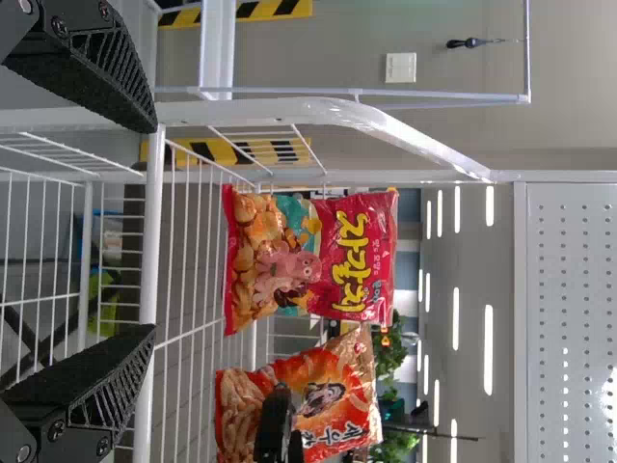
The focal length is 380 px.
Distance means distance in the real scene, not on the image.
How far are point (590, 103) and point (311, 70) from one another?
1072 mm

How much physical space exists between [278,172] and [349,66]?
1221 mm

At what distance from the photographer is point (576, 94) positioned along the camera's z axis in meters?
1.398

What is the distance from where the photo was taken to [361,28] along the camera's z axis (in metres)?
1.573

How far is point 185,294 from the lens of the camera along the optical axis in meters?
0.700

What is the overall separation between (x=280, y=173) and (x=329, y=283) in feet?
0.583

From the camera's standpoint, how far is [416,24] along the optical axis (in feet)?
5.016

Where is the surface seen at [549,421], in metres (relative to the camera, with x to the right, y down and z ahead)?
(0.295, 0.236, 0.458)

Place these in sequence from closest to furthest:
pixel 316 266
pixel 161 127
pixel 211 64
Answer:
pixel 161 127 → pixel 316 266 → pixel 211 64

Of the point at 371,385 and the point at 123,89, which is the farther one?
the point at 371,385

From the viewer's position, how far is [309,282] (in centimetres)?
43.8

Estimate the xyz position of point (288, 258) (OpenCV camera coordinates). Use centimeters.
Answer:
(-2.2, 3.4, 43.2)

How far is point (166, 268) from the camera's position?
2.093 ft

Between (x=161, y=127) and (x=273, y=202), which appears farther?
(x=273, y=202)

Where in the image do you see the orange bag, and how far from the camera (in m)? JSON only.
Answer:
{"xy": [322, 424], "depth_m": 0.464}

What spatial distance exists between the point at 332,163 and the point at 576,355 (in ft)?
4.255

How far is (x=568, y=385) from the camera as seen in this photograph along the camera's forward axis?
45.7cm

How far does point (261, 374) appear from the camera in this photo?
0.431 m
